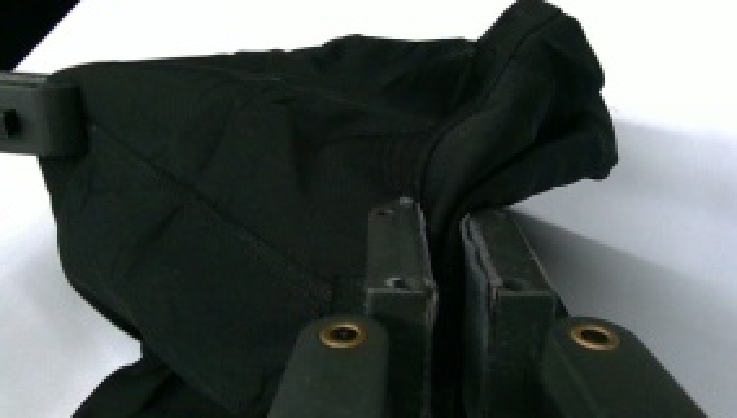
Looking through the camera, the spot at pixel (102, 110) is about 19.0 centimeters away.
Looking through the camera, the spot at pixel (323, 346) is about 6.7 centimeters away.
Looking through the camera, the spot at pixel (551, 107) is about 10.5 centimeters away.
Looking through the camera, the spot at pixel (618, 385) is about 6.0 centimeters away.
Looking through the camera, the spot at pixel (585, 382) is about 6.1 centimeters away.
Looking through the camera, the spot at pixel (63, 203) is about 19.3 centimeters away.
